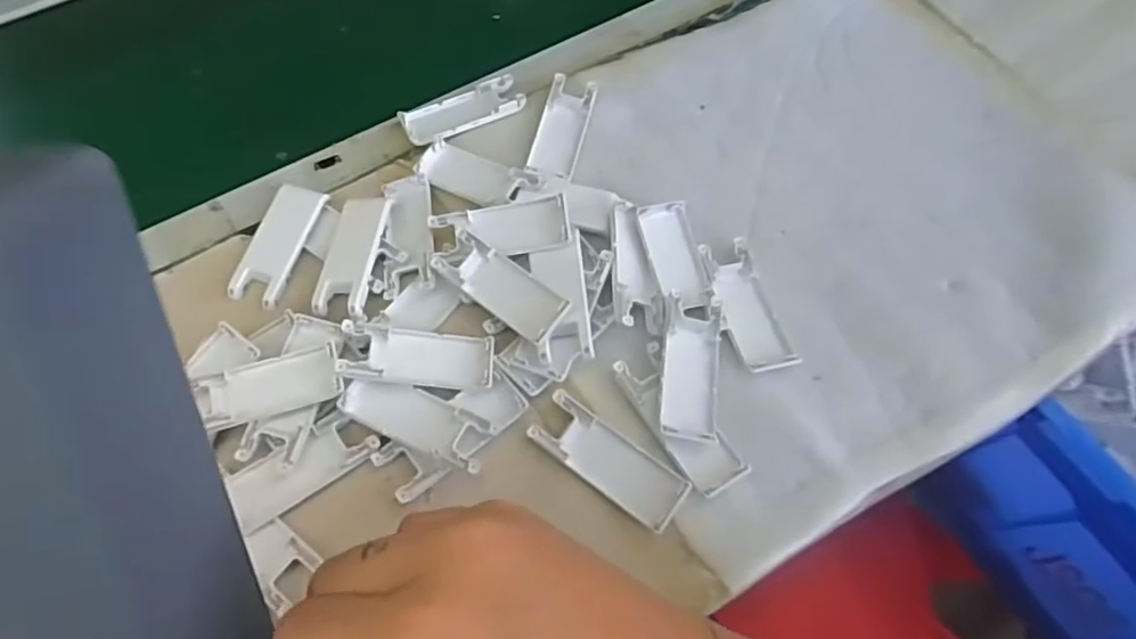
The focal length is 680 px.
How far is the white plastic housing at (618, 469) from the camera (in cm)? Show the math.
Endpoints: (530, 426), (666, 527)
True span ≈ 11.2 cm
Apparent span = sqrt((666 - 530)^2 + (527 - 426)^2) = 169 px
Depth = focal length * true span / apparent span = 680 * 11.2 / 169 = 45.1 cm
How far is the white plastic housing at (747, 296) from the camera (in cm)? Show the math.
Endpoints: (703, 244), (763, 371)
True span ≈ 10.3 cm
Apparent span = sqrt((763 - 703)^2 + (371 - 244)^2) = 140 px
Depth = focal length * true span / apparent span = 680 * 10.3 / 140 = 50.0 cm
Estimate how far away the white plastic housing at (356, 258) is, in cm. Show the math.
Endpoints: (384, 197), (353, 320)
True span ≈ 9.6 cm
Apparent span = sqrt((384 - 353)^2 + (320 - 197)^2) = 127 px
Depth = focal length * true span / apparent span = 680 * 9.6 / 127 = 51.4 cm
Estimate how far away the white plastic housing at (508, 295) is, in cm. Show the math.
Endpoints: (433, 256), (547, 339)
True span ≈ 10.0 cm
Apparent span = sqrt((547 - 433)^2 + (339 - 256)^2) = 141 px
Depth = focal length * true span / apparent span = 680 * 10.0 / 141 = 48.2 cm
